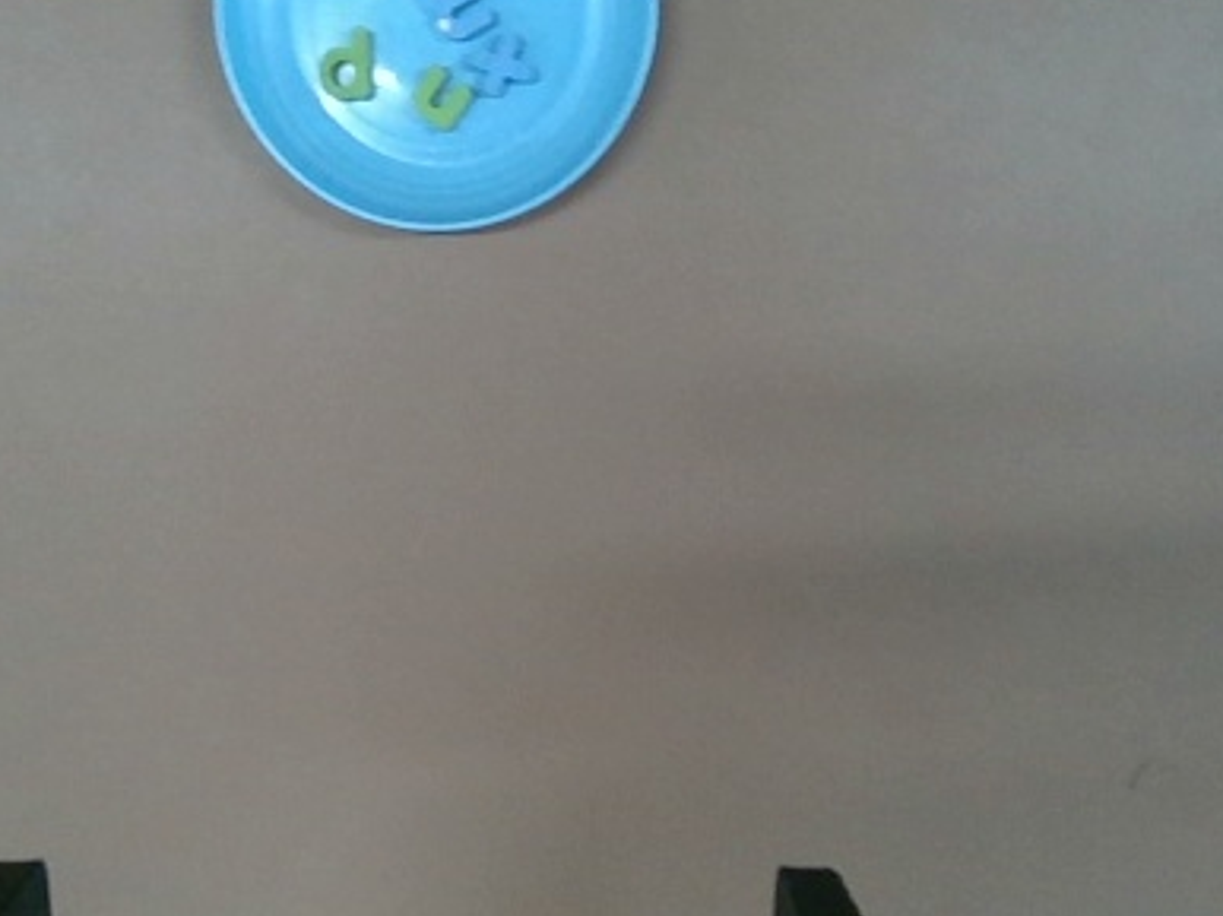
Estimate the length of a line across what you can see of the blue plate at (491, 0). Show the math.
Physical span ≈ 19.9 cm
Endpoints: (217, 0), (657, 0)
Span in the image = 657 - 217 = 440 px
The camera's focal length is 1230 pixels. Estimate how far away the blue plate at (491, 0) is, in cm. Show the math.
Depth = focal length × physical span / span in the image = 1230 × 19.9 / 440 = 55.6 cm
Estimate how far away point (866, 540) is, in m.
0.618
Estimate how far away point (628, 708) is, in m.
0.635
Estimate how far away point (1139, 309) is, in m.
0.597
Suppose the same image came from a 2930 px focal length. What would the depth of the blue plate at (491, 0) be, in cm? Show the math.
Depth = focal length × physical span / span in the image = 2930 × 19.9 / 440 = 132.5 cm
